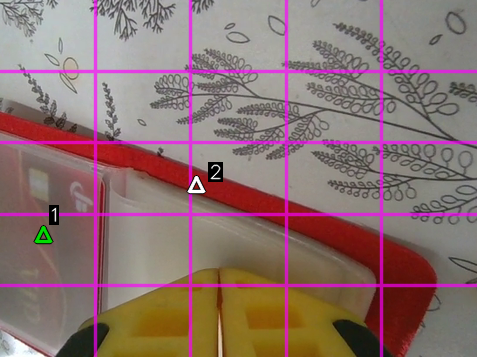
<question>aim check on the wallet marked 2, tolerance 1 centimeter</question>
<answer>no</answer>
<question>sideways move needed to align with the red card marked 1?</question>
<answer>left 6.4 centimeters</answer>
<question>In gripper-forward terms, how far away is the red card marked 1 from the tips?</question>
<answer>3.1 centimeters</answer>
